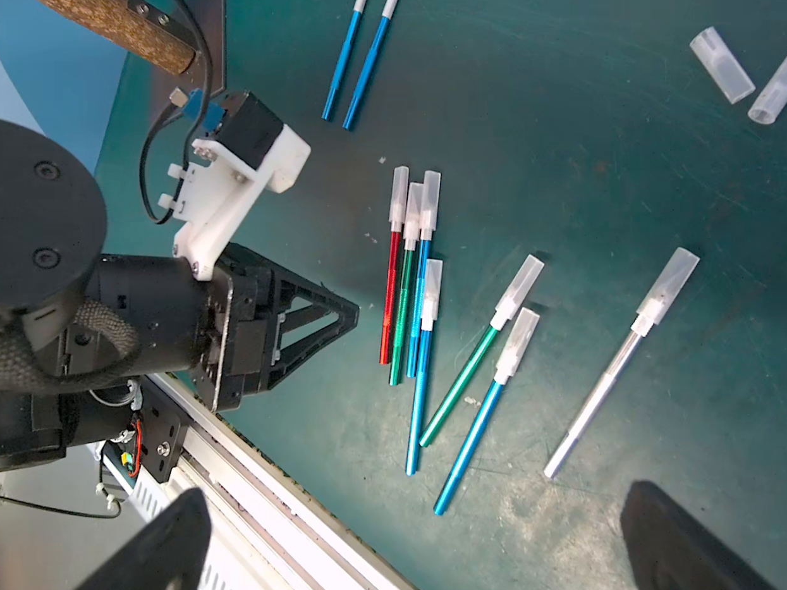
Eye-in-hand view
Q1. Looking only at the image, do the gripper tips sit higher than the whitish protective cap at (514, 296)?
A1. No.

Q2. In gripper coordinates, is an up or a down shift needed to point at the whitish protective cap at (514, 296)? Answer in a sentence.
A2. Go down.

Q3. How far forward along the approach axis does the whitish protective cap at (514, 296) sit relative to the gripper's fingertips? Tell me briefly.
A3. Still 0.179 m.

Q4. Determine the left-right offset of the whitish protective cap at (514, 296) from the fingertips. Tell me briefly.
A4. 0.068 m right.

